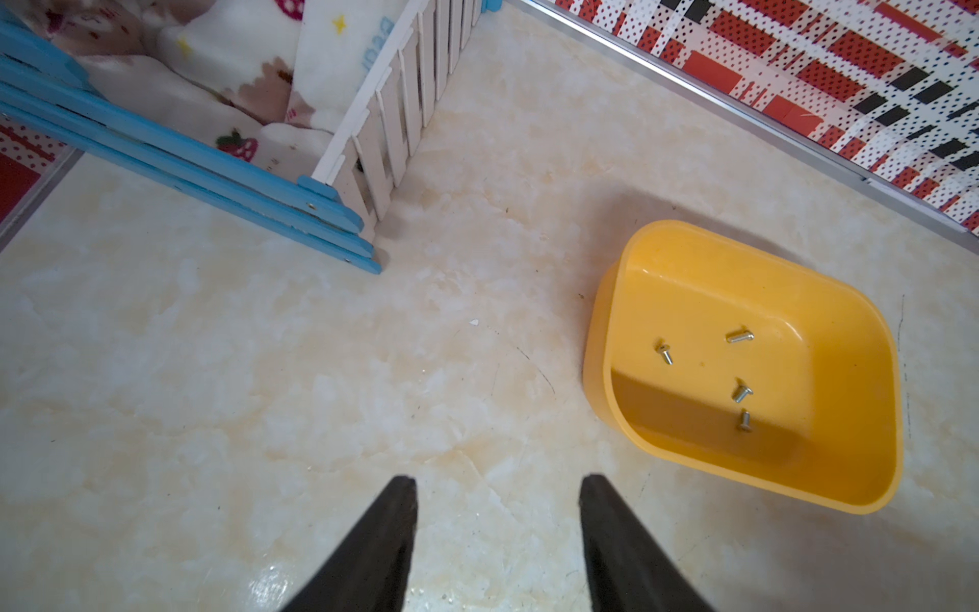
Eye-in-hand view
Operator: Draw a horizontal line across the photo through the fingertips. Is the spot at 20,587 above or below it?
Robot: The spot at 20,587 appears below the fingertips in the photo.
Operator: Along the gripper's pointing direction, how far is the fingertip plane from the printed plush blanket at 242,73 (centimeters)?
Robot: About 23.4 cm along the axis.
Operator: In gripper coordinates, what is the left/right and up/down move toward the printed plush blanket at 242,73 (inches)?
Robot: Shift 7.3 in left and 4.5 in up.
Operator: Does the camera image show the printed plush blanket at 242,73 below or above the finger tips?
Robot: The printed plush blanket at 242,73 appears above the finger tips in the camera image.
